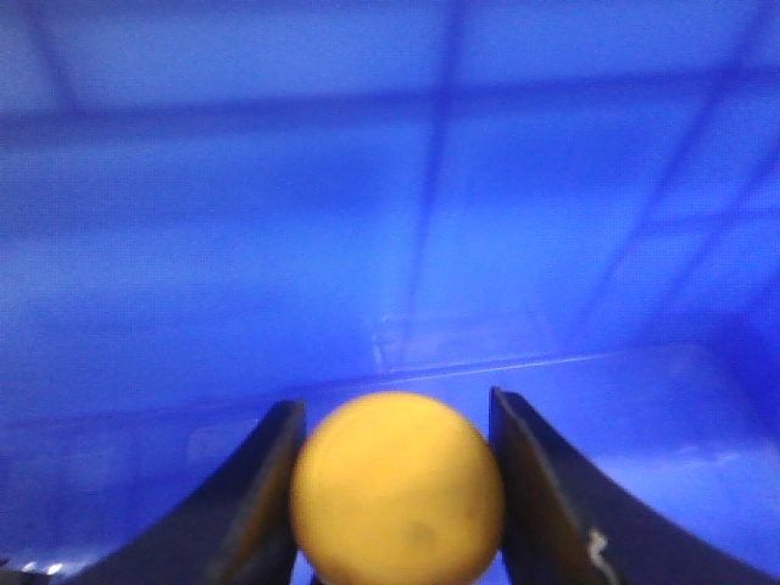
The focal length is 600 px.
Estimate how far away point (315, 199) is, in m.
0.142
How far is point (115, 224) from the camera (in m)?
0.137
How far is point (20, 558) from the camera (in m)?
0.183
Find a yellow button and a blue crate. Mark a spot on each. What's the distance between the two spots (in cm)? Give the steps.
Yellow button: pixel (396, 499), depth ≈ 9.3 cm
Blue crate: pixel (321, 204), depth ≈ 14.4 cm
Difference across the image ≈ 5.5 cm
Depth difference = 14.4 − 9.3 = 5.1 cm
Total distance = √(difference across the image² + depth difference²) = √(5.5² + 5.1²) = 7.5 cm
